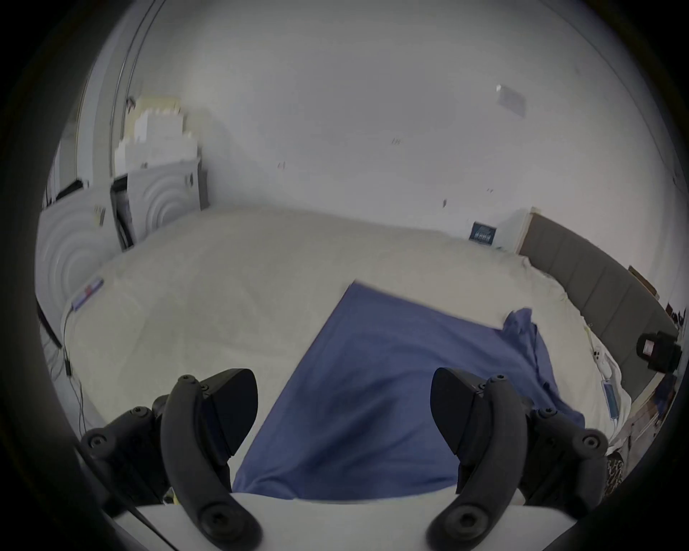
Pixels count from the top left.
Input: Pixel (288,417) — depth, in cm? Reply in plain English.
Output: The camera sees pixel (288,417) at a depth of 23.7cm.
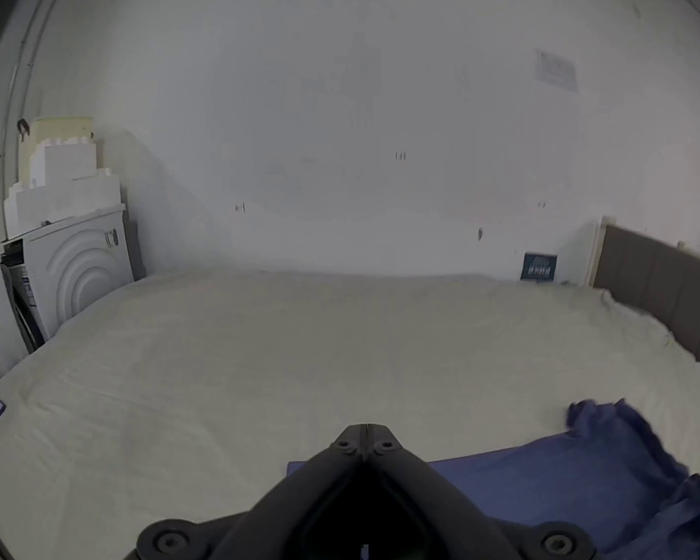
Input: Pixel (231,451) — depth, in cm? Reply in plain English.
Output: The camera sees pixel (231,451) at a depth of 33.0cm.
